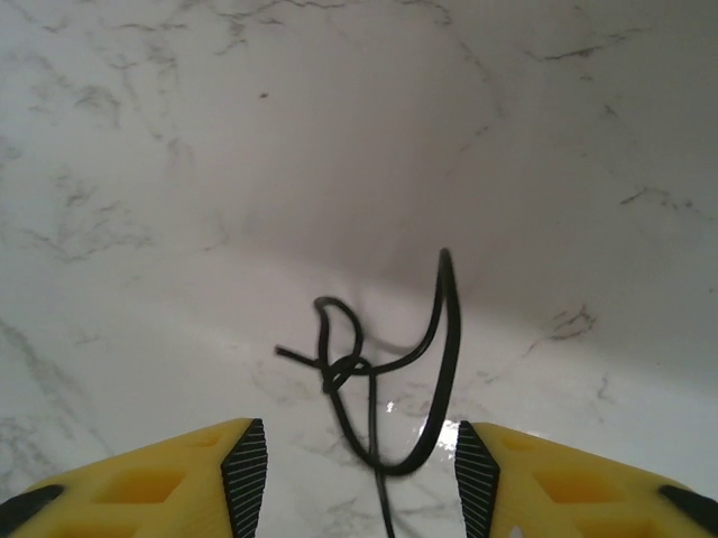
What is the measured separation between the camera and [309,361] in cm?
15.4

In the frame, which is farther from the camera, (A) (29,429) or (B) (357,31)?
(A) (29,429)

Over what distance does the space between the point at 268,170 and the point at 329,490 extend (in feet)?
0.378

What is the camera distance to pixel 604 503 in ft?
0.203

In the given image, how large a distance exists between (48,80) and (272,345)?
0.483 feet

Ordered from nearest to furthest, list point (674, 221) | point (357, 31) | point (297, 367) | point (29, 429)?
point (674, 221)
point (357, 31)
point (297, 367)
point (29, 429)

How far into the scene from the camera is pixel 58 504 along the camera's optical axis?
0.197 ft

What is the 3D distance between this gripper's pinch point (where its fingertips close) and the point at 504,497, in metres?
0.035

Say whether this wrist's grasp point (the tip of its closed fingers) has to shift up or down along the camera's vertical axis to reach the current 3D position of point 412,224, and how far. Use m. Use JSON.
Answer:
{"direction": "up", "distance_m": 0.050}

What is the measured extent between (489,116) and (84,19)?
0.529 ft

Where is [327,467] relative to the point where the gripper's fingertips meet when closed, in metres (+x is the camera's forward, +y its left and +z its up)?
(0.064, 0.012, -0.034)

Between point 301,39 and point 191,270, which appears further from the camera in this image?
point 191,270

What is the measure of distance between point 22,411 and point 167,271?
0.428 feet

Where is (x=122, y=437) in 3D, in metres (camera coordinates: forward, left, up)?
(0.198, 0.106, -0.074)

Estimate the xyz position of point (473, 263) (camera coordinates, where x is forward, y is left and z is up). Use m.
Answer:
(0.128, -0.033, 0.002)

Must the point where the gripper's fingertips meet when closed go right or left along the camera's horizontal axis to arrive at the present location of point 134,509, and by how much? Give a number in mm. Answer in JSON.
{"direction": "left", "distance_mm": 31}

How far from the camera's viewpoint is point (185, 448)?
7.6 centimetres

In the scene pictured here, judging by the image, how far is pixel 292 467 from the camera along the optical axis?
16.4 cm

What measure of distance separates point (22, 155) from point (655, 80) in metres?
0.240

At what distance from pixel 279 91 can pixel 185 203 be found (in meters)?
0.055

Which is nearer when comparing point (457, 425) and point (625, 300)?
point (625, 300)

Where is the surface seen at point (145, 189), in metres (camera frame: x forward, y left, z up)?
(0.172, 0.083, 0.032)

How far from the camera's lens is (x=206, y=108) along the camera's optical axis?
0.155 metres

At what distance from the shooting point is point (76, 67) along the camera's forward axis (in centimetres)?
17.6

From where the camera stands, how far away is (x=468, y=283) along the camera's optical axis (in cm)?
13.0

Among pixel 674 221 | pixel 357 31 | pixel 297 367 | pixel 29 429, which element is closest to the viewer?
pixel 674 221

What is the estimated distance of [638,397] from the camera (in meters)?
0.117
